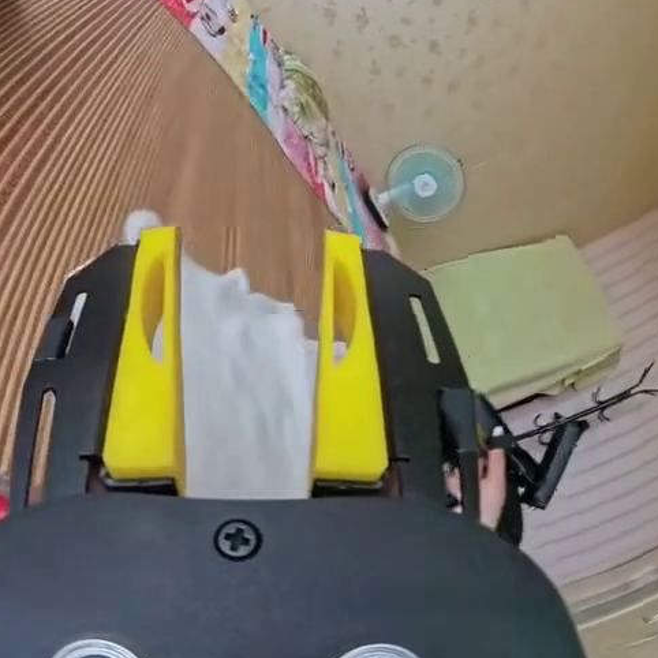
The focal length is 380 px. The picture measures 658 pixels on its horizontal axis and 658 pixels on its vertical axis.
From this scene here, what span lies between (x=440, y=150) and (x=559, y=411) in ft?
7.715

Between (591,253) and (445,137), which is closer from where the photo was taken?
(445,137)

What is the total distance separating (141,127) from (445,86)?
2.085m

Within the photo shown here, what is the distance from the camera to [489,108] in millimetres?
2119

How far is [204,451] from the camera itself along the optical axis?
0.464 metres

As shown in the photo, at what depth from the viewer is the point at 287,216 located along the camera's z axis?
1.018 metres

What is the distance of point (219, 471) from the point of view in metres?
0.482

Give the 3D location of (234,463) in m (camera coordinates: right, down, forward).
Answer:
(-0.122, 0.187, 0.510)

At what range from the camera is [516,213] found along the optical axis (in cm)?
296.2

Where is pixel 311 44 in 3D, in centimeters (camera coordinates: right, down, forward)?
(-3.6, -147.9, 166.9)

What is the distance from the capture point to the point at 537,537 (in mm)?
2602

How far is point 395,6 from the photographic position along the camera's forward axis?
1533 millimetres

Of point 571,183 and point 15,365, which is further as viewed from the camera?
point 571,183

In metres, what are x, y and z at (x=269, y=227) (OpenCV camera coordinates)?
(-0.139, -0.241, 0.889)

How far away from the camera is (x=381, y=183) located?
253.9cm

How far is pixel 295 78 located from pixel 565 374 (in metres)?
2.861

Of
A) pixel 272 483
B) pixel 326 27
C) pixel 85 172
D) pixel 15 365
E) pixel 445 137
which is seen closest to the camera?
pixel 15 365

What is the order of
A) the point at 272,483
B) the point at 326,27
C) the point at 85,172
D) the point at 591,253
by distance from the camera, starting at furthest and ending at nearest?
the point at 591,253 > the point at 326,27 > the point at 272,483 > the point at 85,172

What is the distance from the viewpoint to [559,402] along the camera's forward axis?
3.030m

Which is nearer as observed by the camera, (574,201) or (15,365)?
(15,365)

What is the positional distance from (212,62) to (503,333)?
2.893 meters

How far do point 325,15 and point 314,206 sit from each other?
1186 mm

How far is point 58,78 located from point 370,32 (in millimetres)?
1868
